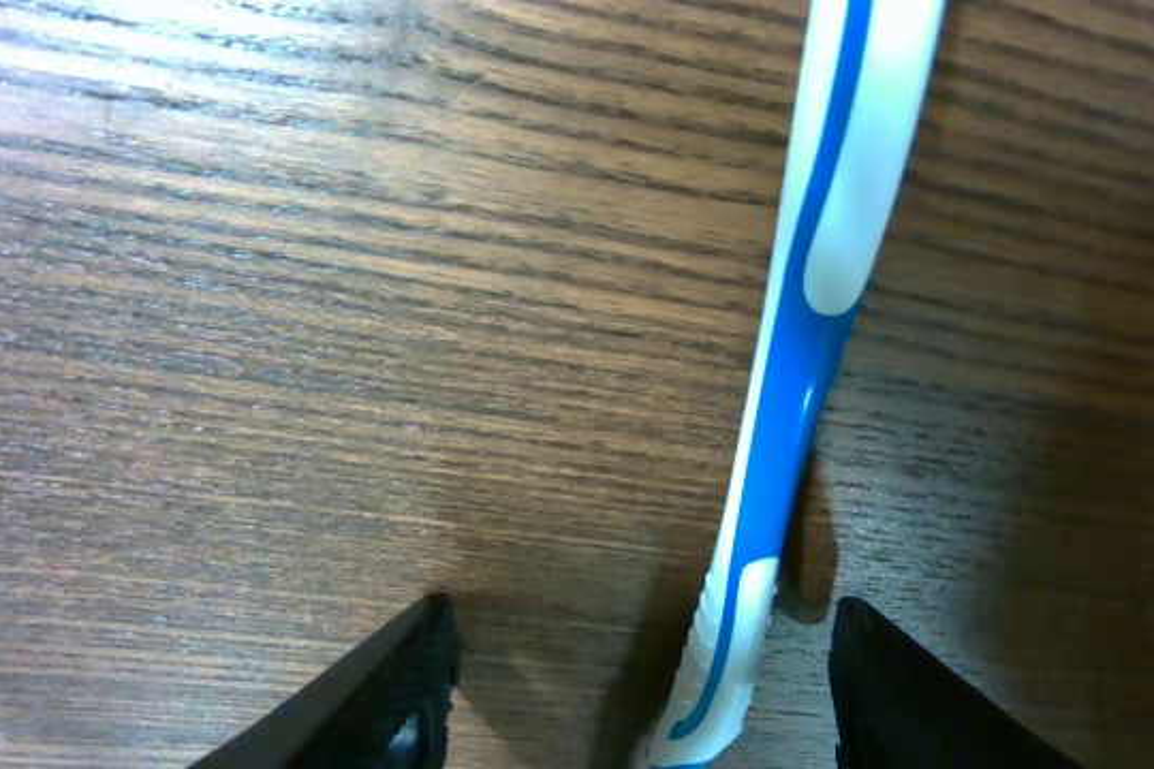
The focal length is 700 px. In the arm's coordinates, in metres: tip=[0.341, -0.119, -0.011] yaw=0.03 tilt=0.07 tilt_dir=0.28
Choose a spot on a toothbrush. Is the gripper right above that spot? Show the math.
Toothbrush: at (870, 39)
Where the gripper would land: (639, 611)
Offset right in the image: about 0.020 m
Offset up in the image: about 0.072 m
Image right, in the arm's axes = (cos(yaw), sin(yaw)) = (cos(0.03), sin(0.03)) = (1.000, 0.030)
Image up, in the arm's axes = (-sin(yaw), cos(yaw)) = (-0.030, 1.000)
Move = offset right * image right + offset up * image up = 0.020 * (1.000, 0.030) + 0.072 * (-0.030, 1.000) = (0.018, 0.073) m
Goal = tip + move = (0.341, -0.119) + (0.018, 0.073) = (0.359, -0.046) m
Distance to move = sqrt(0.018^2 + 0.073^2) = 0.075 m
Lined up (within 0.02 m)? 0.075 >= 0.02, so no
